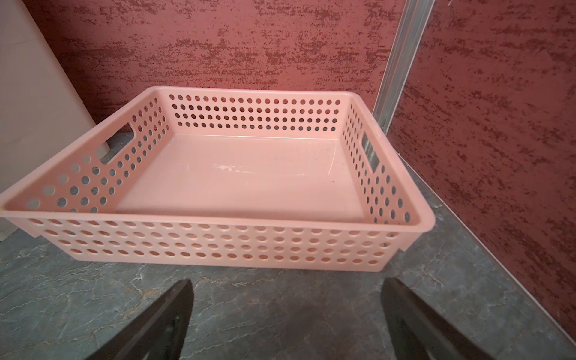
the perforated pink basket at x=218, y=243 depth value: 171 mm.
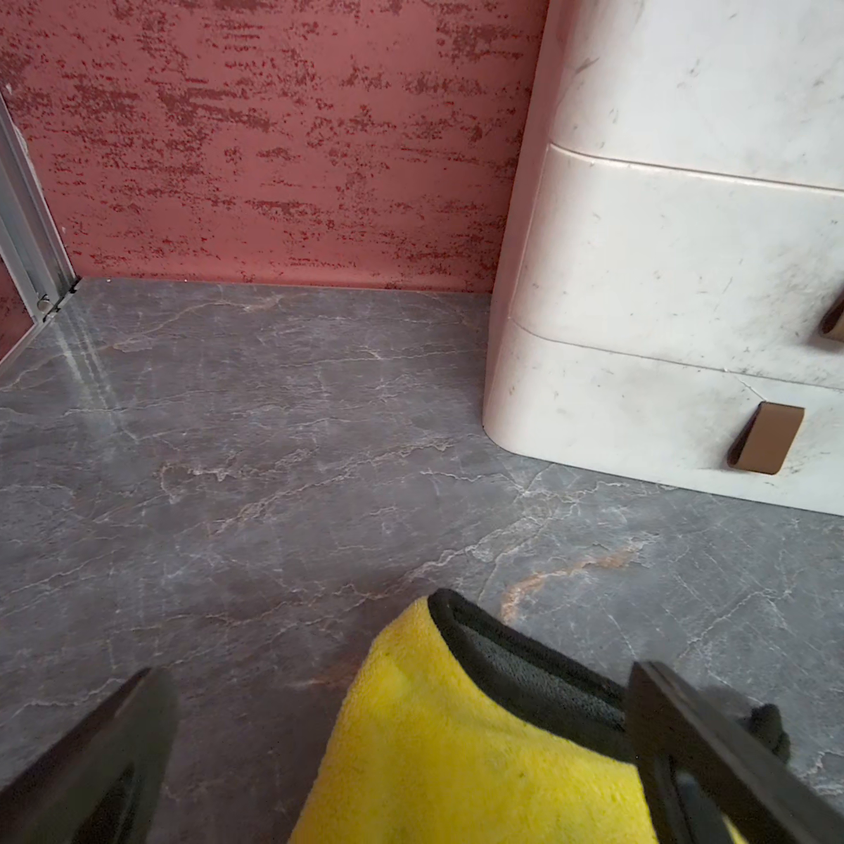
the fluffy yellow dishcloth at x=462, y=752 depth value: 153 mm.
